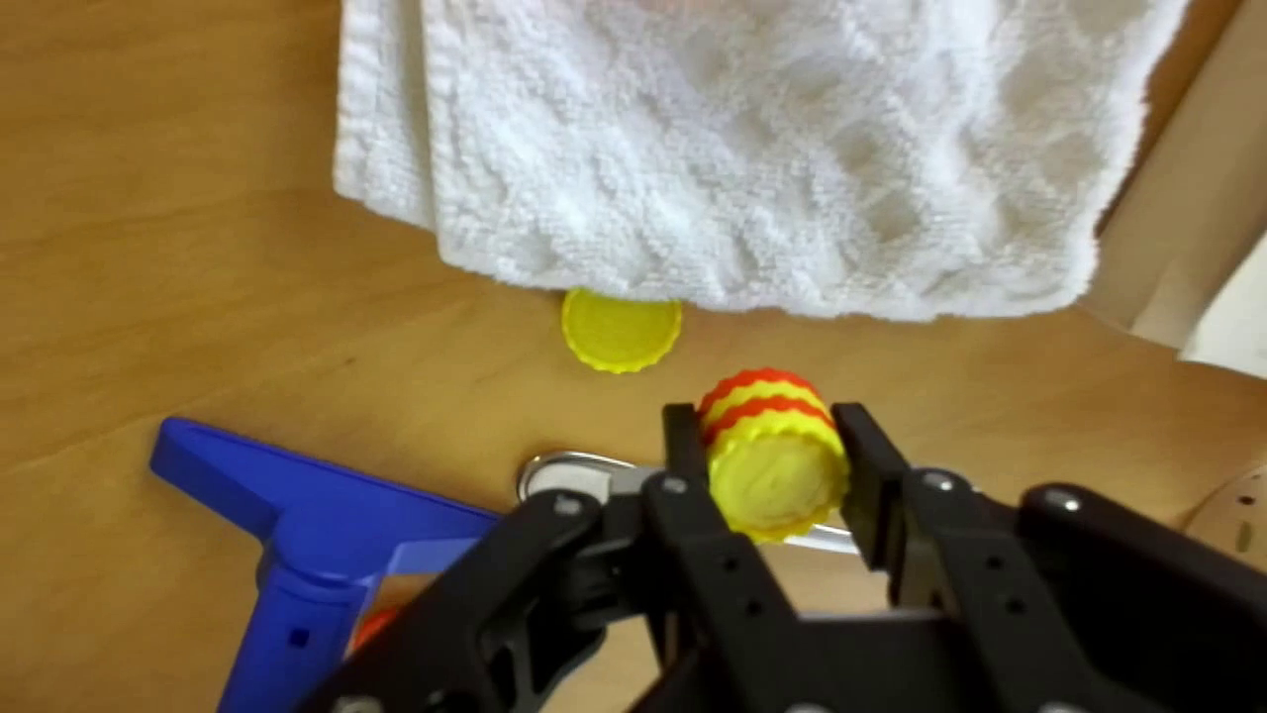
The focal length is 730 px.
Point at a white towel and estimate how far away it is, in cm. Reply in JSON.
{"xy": [752, 167], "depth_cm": 16.3}
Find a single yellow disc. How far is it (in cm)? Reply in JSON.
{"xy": [621, 337], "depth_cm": 19.4}
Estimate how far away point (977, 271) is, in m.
0.177
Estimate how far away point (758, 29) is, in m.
0.147
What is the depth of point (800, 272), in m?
0.176
